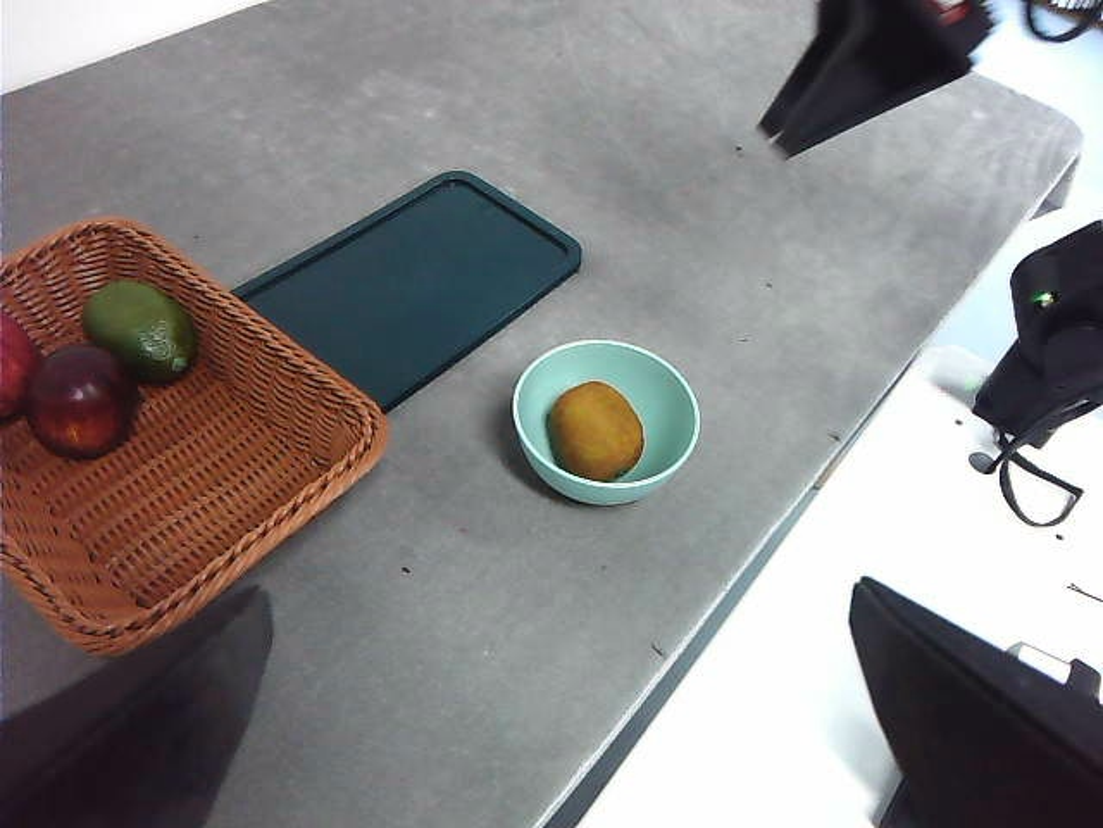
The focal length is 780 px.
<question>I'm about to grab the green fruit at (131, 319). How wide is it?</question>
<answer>A gripper closing on the green fruit at (131, 319) needs an opening of about 2.0 inches.</answer>
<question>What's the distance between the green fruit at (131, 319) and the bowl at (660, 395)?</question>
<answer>The distance separating the green fruit at (131, 319) and the bowl at (660, 395) is roughly 13.5 inches.</answer>
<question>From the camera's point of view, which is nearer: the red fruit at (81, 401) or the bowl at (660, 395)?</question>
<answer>Between the red fruit at (81, 401) and the bowl at (660, 395), the one more in the foreground is the red fruit.</answer>
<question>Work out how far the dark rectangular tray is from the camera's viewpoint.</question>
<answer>The depth of the dark rectangular tray is 24.3 inches.</answer>
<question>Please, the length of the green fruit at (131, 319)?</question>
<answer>The longest side of the green fruit at (131, 319) is approximately 2.8 inches.</answer>
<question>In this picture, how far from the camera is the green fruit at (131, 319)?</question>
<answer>The camera depth at the green fruit at (131, 319) is 19.4 inches.</answer>
